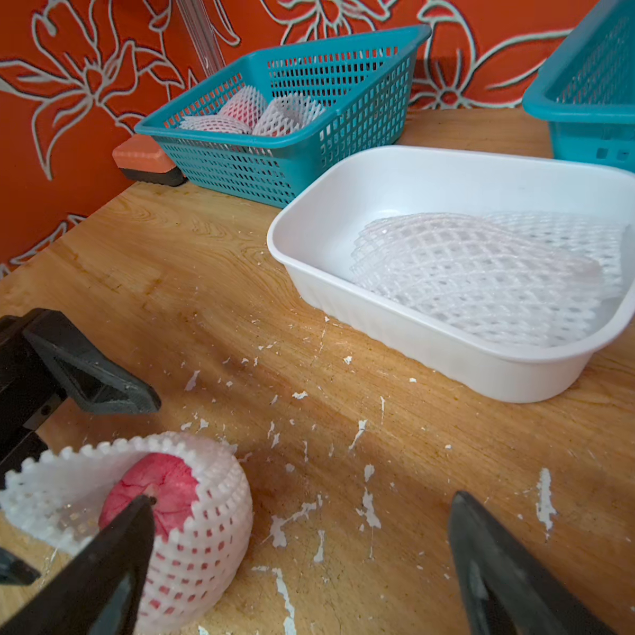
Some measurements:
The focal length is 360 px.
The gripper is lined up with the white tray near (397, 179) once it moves 0.090 meters right and 0.038 meters up.
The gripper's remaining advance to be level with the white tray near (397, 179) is 0.309 meters.
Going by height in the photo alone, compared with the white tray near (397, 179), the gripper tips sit lower.
